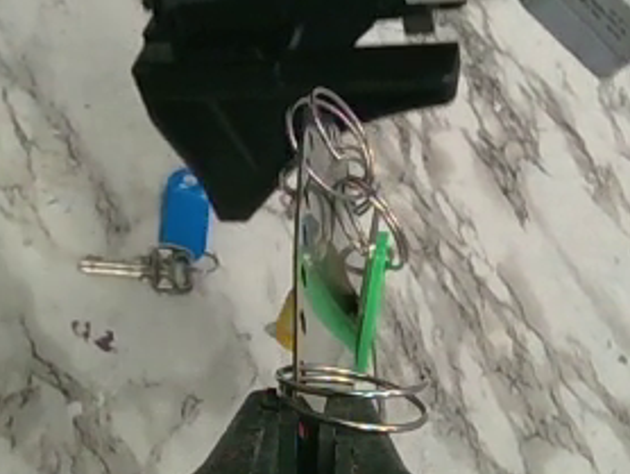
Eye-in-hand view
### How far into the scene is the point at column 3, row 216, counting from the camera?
Approximately 38.9cm.

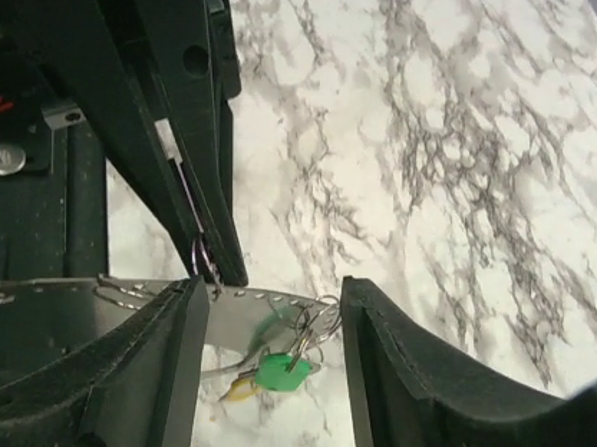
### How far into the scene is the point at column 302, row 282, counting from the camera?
Approximately 48.9cm.

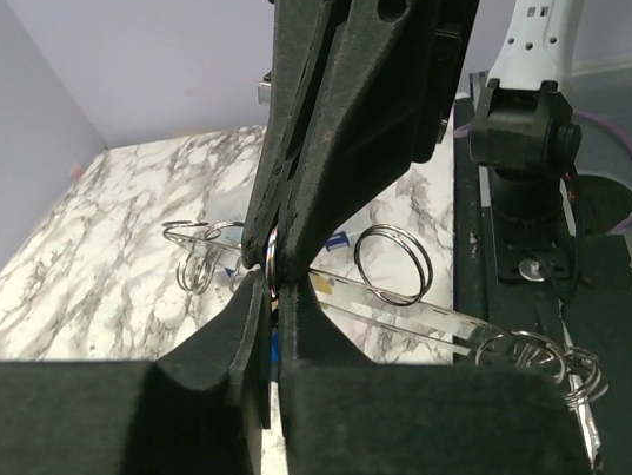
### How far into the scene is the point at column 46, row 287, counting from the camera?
Approximately 66.8cm.

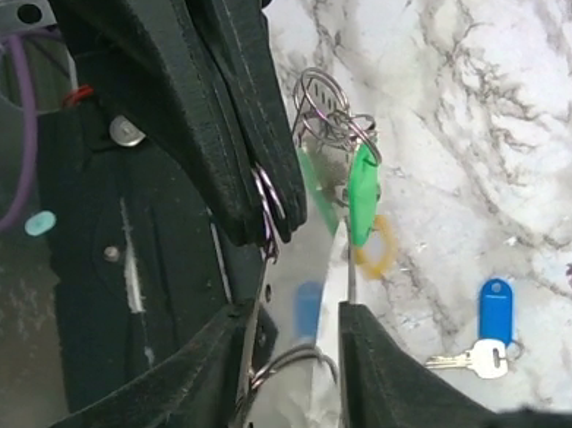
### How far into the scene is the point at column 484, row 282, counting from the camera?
Approximately 39.3cm.

